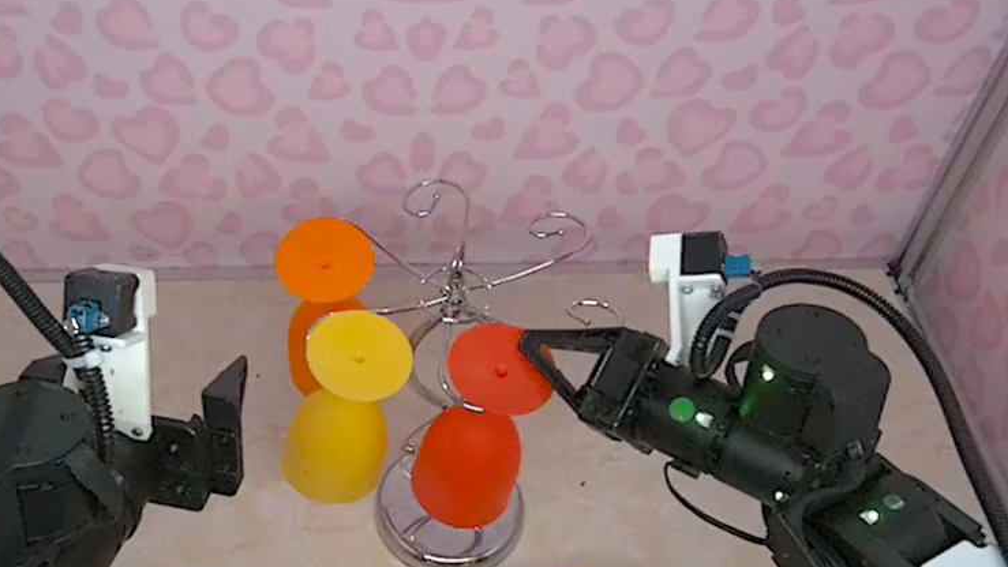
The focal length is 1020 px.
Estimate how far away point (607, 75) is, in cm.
107.1
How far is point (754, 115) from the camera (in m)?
1.106
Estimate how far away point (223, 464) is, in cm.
58.8
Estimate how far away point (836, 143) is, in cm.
113.3
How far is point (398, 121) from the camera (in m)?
1.106
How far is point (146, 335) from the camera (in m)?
0.543
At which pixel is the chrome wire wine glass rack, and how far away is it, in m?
(430, 305), 0.766 m
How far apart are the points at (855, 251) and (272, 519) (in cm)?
79.3
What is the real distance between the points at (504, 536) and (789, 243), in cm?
55.6
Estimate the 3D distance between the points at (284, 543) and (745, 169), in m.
0.663
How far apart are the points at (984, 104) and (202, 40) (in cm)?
82.0
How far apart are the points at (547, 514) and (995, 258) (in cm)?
58.7
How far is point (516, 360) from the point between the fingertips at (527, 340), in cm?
1.9
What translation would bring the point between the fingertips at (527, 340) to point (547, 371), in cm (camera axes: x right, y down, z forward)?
1.0, 2.2, -2.3
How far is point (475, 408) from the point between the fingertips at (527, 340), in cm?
6.9
